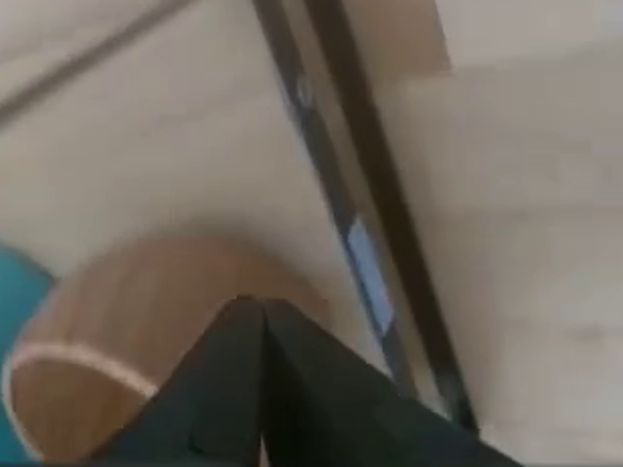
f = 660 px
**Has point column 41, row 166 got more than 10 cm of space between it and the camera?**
Yes

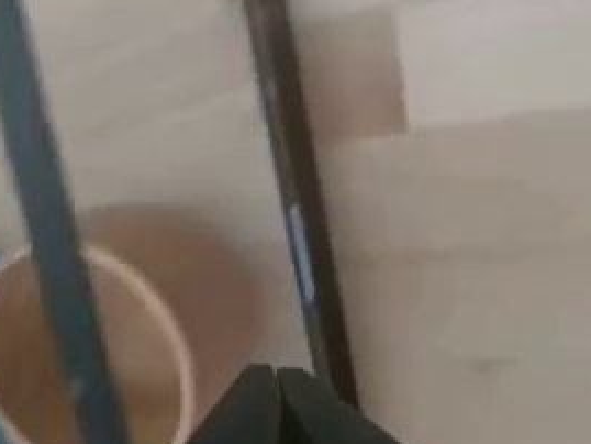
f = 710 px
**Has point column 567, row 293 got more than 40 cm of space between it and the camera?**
No

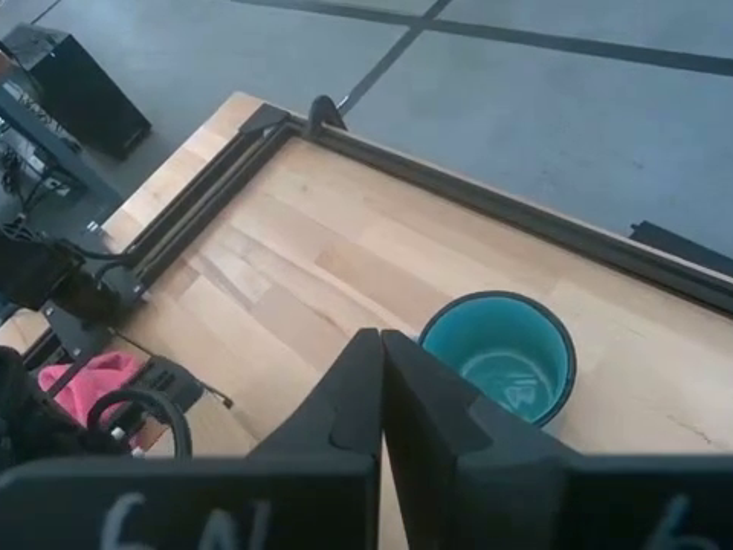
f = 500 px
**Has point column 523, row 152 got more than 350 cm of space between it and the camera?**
No

